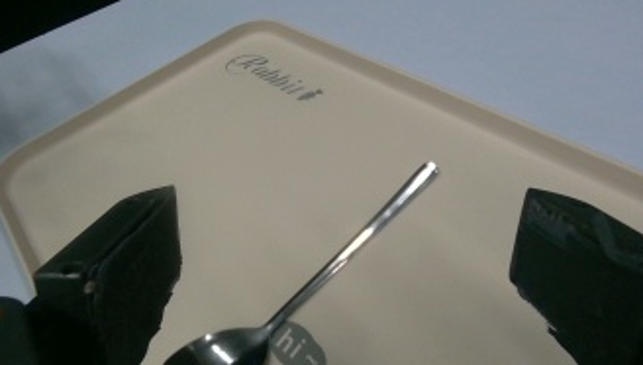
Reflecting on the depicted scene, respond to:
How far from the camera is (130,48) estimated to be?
426 mm

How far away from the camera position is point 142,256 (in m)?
0.074

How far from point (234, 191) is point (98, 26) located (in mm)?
340

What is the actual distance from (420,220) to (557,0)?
0.869 feet

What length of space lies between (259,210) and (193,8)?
31.6cm

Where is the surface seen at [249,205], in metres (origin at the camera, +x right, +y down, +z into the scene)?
(-0.043, 0.014, 0.257)

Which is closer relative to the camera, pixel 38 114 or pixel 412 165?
pixel 412 165

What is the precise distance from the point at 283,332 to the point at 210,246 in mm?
70

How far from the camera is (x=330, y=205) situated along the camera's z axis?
24.8 centimetres

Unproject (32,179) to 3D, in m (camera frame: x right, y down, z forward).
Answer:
(-0.213, -0.002, 0.303)

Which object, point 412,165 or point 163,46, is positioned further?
point 163,46

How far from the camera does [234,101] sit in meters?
0.333

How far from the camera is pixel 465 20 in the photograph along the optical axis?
370 millimetres

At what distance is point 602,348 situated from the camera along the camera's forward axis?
7.1cm

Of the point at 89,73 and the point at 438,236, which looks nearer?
the point at 438,236

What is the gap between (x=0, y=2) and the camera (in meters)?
0.725

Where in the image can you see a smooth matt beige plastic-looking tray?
(132, 183)

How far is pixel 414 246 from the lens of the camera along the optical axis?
22.2 cm
